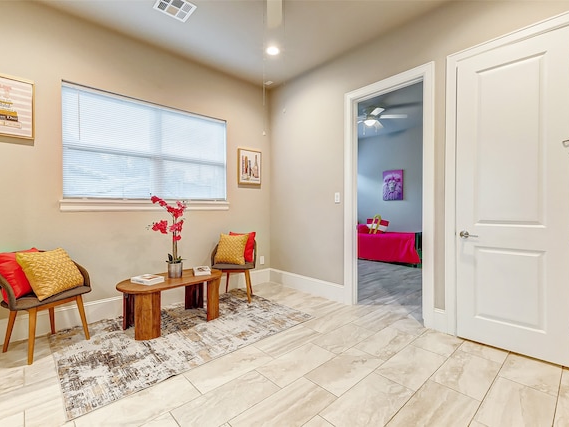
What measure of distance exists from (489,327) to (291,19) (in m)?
3.25

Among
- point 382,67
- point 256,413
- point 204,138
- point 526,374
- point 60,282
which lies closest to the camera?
point 256,413

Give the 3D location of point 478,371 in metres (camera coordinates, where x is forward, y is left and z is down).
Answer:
(1.93, -1.34, 1.09)

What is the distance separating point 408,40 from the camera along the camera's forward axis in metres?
2.77

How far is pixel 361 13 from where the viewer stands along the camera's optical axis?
2.64 meters

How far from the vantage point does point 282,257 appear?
13.7 ft

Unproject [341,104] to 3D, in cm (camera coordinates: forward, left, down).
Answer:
(338, -69, -131)

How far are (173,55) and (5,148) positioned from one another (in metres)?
1.94

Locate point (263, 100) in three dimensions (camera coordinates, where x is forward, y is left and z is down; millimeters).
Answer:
(4253, 316, -1706)

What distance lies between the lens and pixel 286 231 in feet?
13.5

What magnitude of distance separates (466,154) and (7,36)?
402 centimetres

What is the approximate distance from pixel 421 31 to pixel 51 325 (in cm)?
435

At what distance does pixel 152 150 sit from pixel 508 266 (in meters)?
3.65

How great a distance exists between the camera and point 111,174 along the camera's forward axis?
9.83 feet

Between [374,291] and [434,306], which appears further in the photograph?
[374,291]

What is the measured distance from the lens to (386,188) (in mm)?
7495

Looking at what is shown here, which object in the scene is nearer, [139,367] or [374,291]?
[139,367]

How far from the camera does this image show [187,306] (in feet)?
10.5

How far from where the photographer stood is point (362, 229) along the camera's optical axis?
6.51 meters

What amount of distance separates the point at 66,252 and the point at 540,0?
4.38 m

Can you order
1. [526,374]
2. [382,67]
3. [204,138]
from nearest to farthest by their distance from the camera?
1. [526,374]
2. [382,67]
3. [204,138]

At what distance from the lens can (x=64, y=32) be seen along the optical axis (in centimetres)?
268

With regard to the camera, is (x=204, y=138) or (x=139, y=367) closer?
(x=139, y=367)
